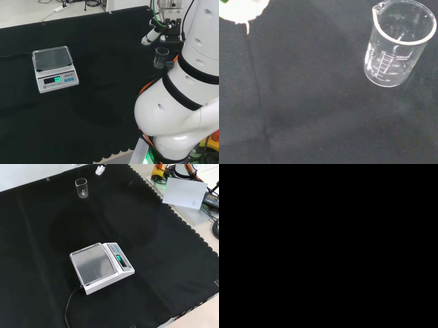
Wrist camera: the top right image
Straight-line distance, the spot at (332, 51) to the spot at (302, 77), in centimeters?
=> 6.7cm
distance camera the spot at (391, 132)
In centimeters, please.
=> Around 31.1cm.
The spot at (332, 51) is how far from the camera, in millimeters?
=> I'd say 382mm.
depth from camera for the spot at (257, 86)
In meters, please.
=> Somewhere near 0.346m.
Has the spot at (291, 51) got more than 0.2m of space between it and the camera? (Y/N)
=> Y
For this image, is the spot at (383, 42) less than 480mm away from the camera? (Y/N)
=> Y
